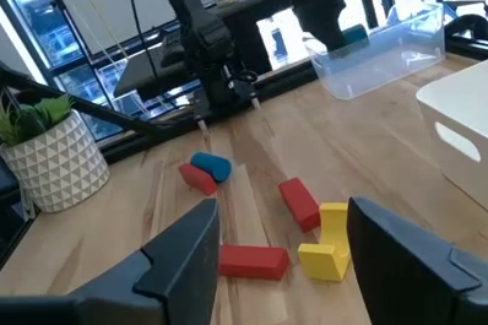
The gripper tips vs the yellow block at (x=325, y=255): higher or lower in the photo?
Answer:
Higher
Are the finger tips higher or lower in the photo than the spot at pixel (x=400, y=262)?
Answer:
Higher
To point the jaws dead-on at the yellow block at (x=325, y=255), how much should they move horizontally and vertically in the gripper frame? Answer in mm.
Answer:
Right 46 mm; down 127 mm
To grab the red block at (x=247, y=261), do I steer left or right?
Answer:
Left
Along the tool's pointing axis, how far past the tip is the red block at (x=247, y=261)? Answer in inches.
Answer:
About 7.6 in
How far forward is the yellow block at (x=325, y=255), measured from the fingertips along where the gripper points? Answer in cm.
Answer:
About 15.6 cm
